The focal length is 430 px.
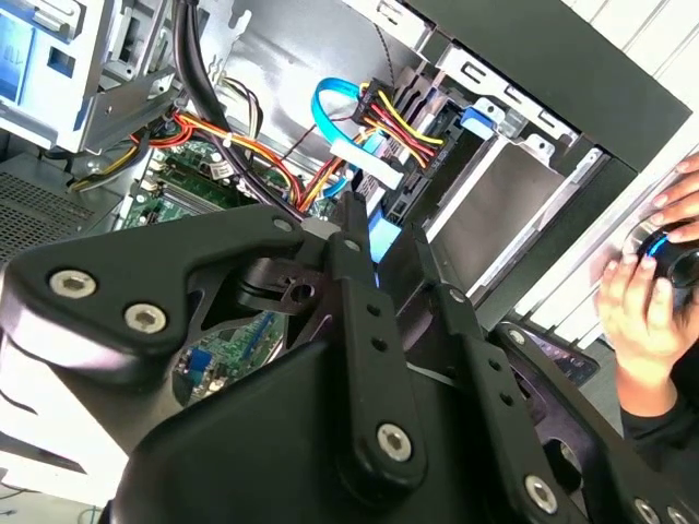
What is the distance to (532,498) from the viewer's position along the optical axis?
0.066 metres

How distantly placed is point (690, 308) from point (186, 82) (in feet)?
1.661

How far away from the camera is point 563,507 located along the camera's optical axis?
6.7 cm

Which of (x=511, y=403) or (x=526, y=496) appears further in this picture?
(x=511, y=403)

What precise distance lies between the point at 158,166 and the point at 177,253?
0.985 feet

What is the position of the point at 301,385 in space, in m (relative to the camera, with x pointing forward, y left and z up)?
(0.075, 0.008, -0.022)

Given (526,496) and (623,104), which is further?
(623,104)

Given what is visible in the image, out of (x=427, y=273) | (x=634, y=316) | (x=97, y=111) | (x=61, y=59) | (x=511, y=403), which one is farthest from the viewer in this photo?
(x=634, y=316)

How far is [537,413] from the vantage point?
0.109 meters

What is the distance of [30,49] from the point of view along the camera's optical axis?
0.597ft

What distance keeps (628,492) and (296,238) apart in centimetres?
8.8

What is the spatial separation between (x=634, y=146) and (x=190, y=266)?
0.222 metres

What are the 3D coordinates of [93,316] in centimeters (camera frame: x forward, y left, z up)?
(6.4, 3.8, -0.8)

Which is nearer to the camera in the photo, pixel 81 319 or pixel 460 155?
pixel 81 319

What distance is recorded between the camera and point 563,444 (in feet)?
0.340

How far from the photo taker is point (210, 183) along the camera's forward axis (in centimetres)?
36.3

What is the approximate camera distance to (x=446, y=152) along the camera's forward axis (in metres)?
0.222

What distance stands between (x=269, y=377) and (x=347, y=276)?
3.7 cm

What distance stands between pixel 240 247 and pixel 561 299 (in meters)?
0.464

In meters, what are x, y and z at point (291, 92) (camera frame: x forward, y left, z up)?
(0.357, 0.048, 0.139)

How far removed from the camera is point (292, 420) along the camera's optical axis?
0.223 feet

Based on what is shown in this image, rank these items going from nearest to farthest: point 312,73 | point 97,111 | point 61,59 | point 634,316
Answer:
1. point 61,59
2. point 97,111
3. point 312,73
4. point 634,316

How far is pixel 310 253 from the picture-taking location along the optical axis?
117 millimetres
